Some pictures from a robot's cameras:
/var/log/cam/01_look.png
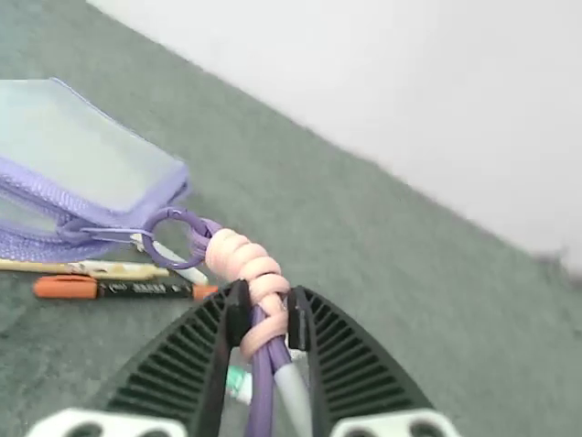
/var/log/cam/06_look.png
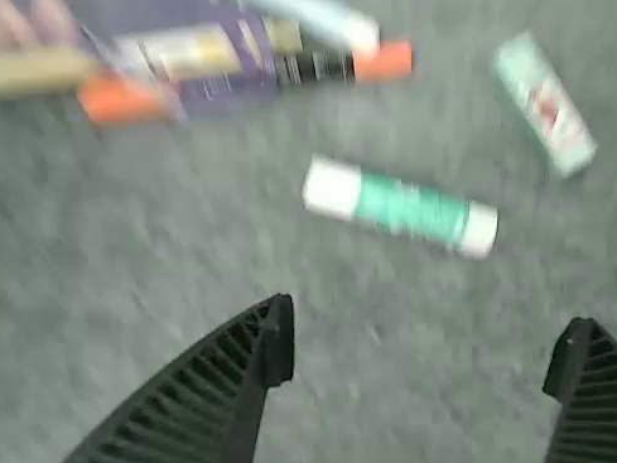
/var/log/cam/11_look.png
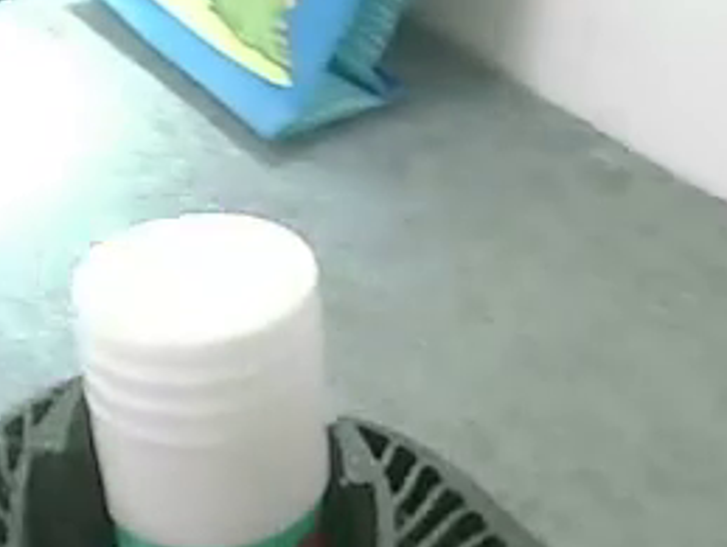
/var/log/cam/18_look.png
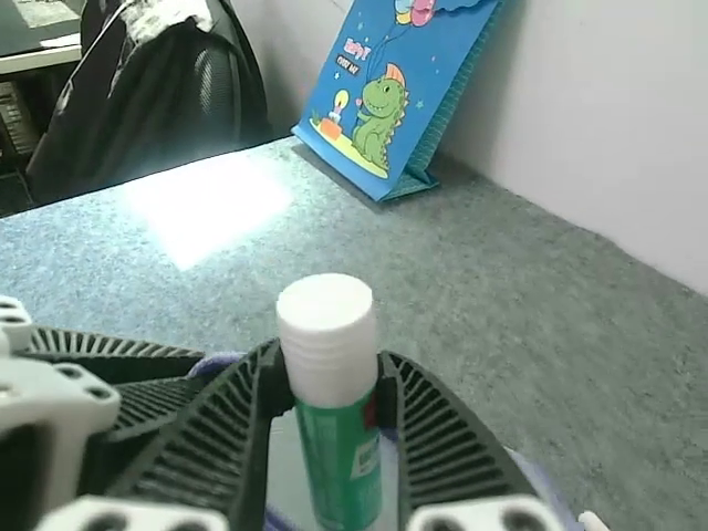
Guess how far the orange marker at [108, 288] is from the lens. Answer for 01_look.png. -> about 32.7 centimeters
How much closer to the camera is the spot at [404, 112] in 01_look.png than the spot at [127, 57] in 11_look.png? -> 14.5 centimeters
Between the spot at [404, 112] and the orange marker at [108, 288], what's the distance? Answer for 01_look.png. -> about 37.9 centimeters
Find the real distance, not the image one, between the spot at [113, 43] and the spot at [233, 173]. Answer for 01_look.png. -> about 21.4 centimeters
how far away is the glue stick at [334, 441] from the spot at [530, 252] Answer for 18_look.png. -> about 38.6 centimeters
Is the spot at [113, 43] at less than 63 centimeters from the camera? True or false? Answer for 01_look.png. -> true
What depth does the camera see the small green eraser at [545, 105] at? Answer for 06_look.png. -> about 23.2 centimeters
